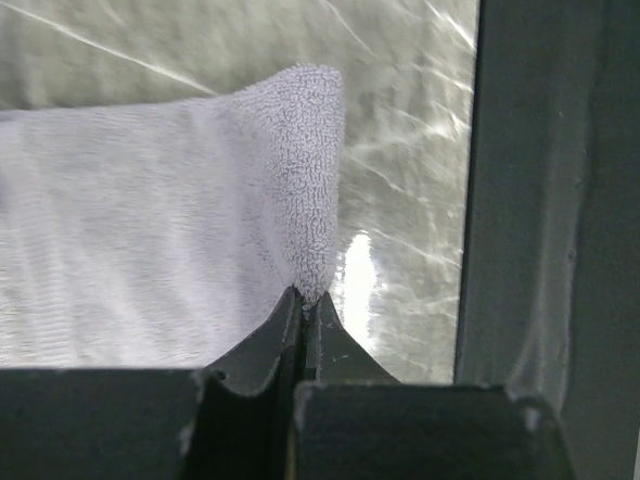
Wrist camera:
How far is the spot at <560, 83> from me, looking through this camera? ~21.8 centimeters
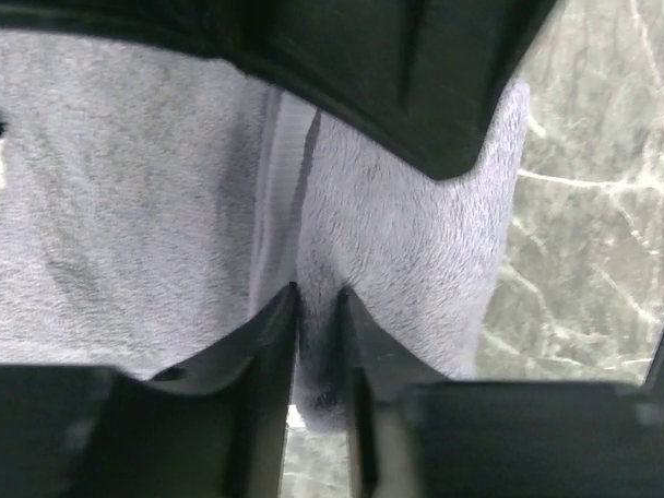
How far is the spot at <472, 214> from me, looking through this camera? ~14.8 centimeters
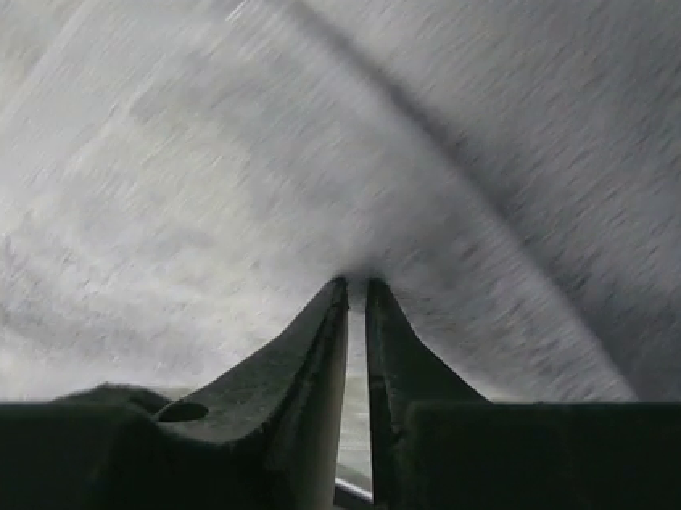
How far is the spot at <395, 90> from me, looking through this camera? ~10.8 centimeters
